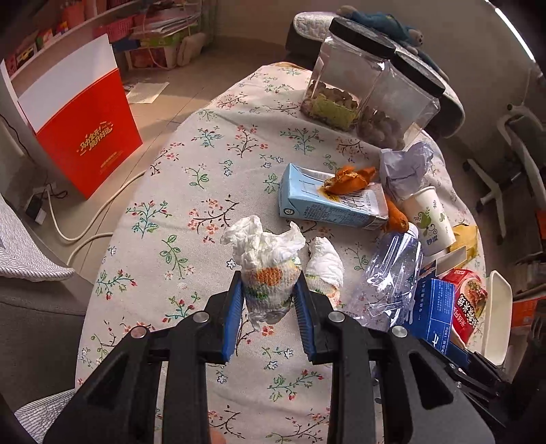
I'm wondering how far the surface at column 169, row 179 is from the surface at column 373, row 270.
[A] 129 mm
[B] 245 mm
[B]
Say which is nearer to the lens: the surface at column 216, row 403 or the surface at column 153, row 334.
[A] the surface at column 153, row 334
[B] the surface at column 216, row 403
[A]
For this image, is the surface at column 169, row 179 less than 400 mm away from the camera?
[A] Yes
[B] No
[A]
